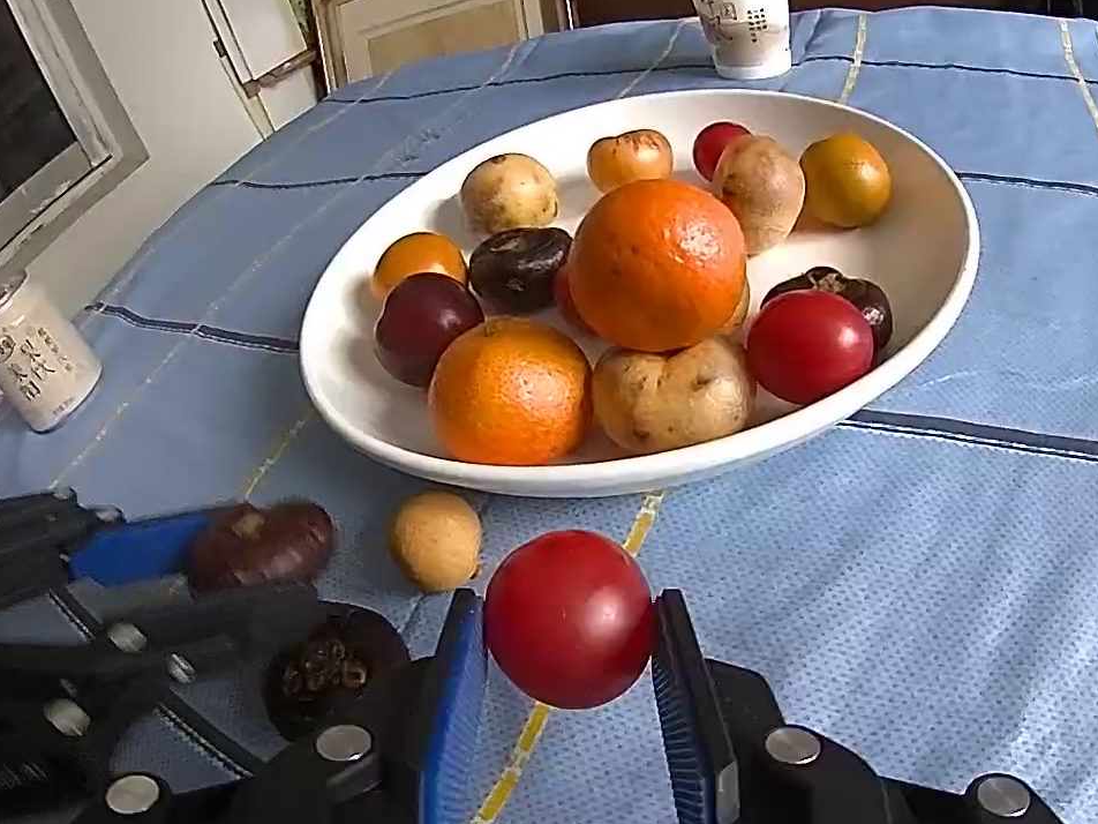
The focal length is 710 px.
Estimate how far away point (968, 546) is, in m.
0.167
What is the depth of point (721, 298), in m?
0.169
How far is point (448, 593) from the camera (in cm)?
20.3
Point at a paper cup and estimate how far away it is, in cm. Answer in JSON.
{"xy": [737, 12], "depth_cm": 39.0}
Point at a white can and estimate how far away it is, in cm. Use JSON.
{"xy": [34, 358], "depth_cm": 33.6}
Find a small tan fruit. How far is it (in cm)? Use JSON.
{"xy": [435, 540], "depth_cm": 19.2}
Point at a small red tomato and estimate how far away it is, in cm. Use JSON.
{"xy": [570, 618], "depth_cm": 11.6}
